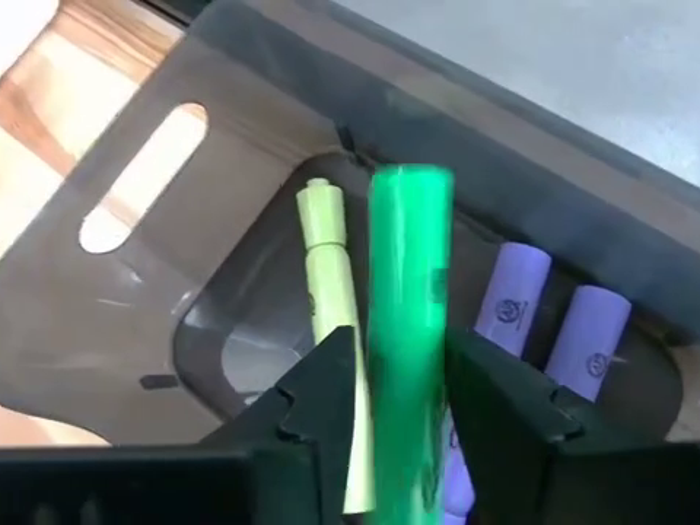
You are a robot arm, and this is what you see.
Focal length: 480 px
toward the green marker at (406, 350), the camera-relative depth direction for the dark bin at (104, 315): closer
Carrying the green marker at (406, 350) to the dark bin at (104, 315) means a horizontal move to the left in the frame.
